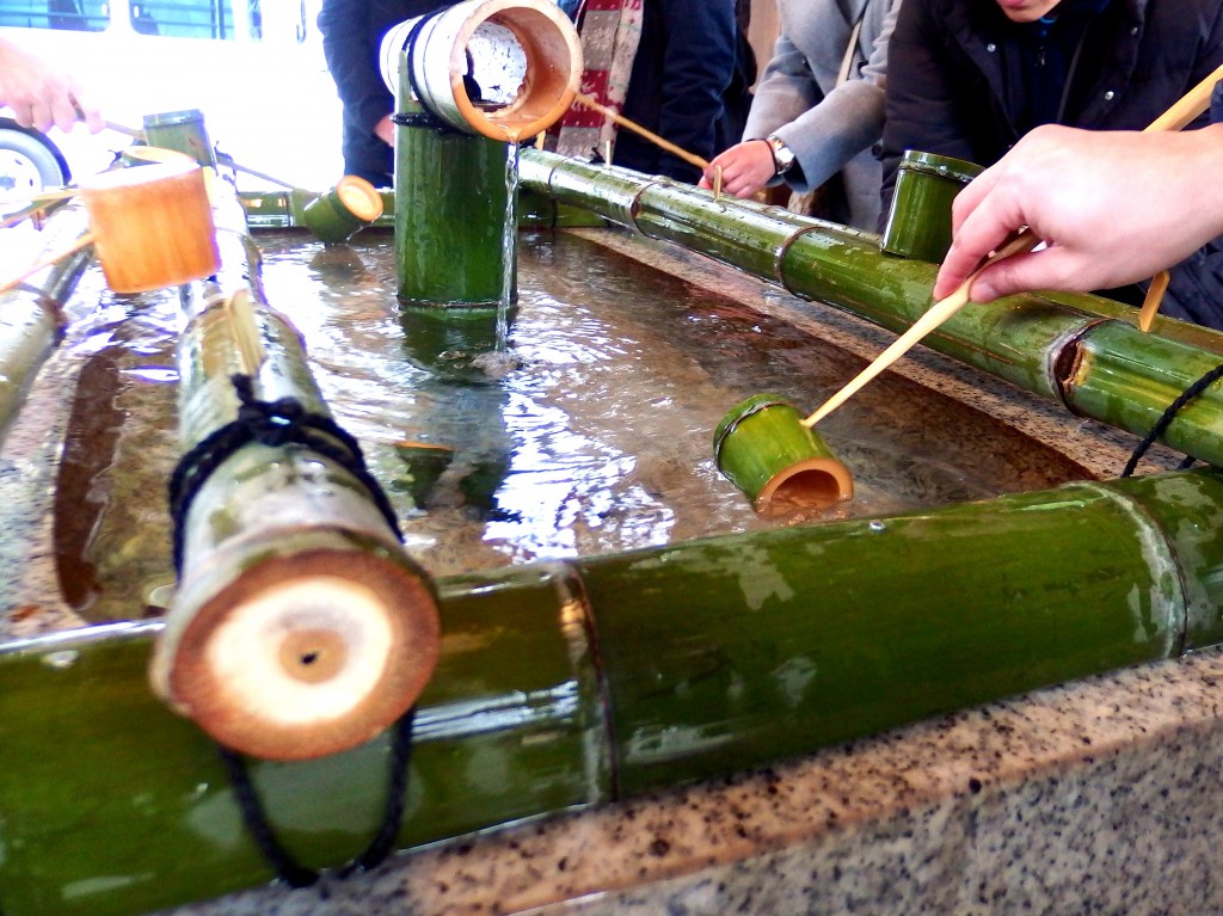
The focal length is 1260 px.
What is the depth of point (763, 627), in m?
0.661
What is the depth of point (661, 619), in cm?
65.1
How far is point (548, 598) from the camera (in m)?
0.647
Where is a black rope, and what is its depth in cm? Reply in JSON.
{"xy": [184, 492], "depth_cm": 53.8}
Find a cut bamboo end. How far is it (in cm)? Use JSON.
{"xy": [307, 656], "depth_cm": 46.0}
